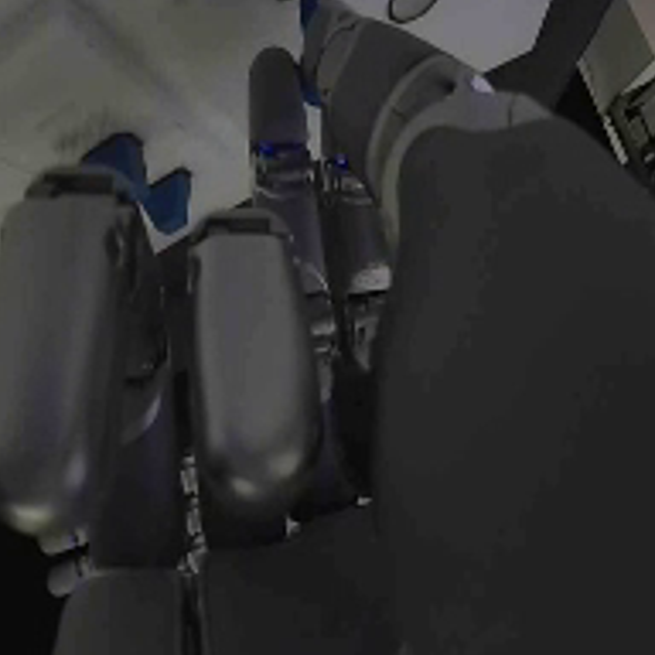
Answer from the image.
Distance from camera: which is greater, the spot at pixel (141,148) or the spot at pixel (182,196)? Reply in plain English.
The spot at pixel (182,196), it's more distant.

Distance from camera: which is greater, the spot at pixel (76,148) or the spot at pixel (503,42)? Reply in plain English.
The spot at pixel (503,42), it's more distant.

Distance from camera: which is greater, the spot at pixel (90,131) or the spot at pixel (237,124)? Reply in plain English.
The spot at pixel (237,124), it's more distant.

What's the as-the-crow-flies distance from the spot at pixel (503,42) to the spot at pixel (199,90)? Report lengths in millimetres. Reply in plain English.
~159 mm

